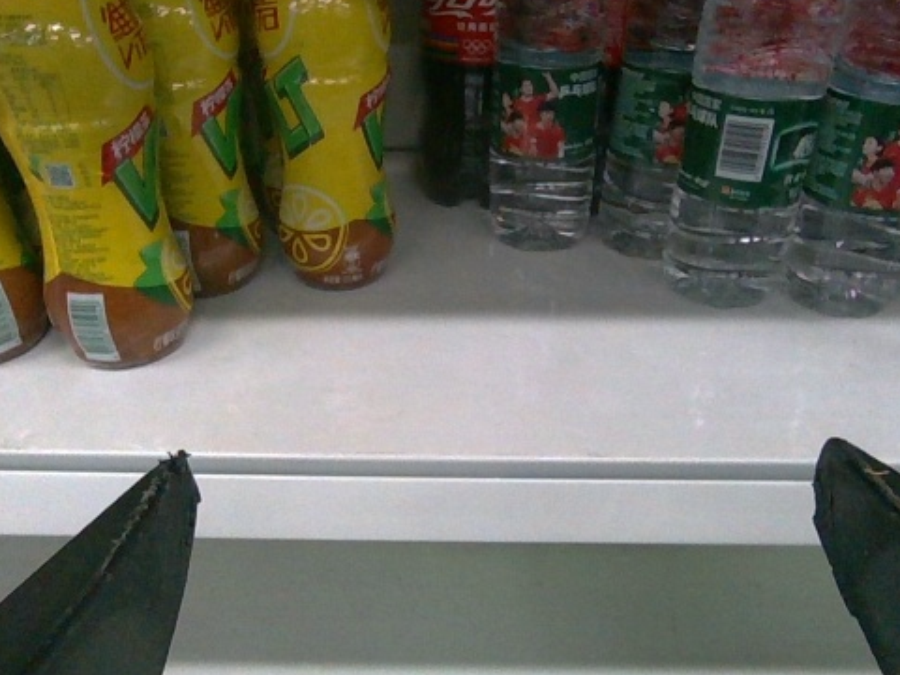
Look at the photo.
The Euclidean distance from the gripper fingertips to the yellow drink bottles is 10.5 inches.
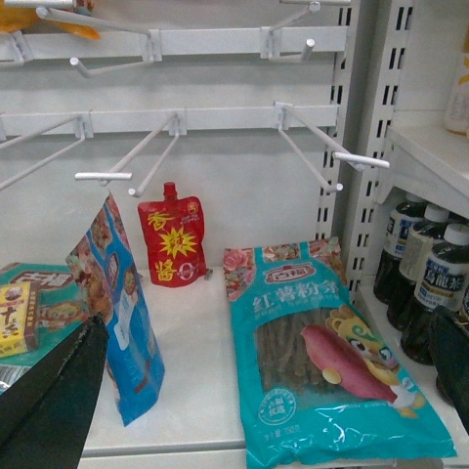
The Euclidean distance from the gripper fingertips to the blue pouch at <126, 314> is 13.3 inches.
